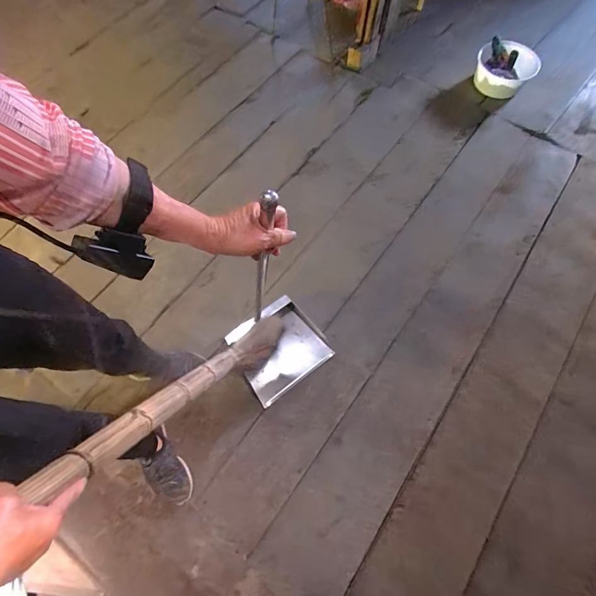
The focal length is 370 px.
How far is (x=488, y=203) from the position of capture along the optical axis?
130.3 cm

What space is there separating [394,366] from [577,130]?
120.3 centimetres

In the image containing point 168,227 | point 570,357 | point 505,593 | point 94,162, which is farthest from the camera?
point 570,357

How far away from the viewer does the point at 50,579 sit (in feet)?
2.585

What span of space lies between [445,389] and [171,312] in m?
0.828

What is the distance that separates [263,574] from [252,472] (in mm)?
225

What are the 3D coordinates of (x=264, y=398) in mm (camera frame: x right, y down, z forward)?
(-94, 285, 1044)

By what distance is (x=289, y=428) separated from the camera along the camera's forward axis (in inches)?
40.19

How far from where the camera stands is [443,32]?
1.872 metres

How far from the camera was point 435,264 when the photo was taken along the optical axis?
124.1 centimetres

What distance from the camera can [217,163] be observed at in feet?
5.796

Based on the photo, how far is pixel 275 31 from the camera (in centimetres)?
165.0

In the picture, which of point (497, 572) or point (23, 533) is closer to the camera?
point (23, 533)

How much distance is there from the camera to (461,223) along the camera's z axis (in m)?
1.288

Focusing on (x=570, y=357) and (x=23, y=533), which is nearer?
(x=23, y=533)

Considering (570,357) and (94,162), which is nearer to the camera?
(94,162)

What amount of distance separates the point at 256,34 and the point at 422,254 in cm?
133.8

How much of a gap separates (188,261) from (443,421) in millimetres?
847

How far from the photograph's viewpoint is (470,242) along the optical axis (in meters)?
1.260

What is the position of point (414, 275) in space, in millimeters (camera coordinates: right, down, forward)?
(388, -74, 1223)

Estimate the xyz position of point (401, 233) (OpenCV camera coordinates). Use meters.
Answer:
(0.362, -0.226, 1.287)

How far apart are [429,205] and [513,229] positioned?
28.5 centimetres

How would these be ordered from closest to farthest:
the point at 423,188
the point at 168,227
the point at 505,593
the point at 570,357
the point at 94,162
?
the point at 94,162
the point at 168,227
the point at 505,593
the point at 570,357
the point at 423,188
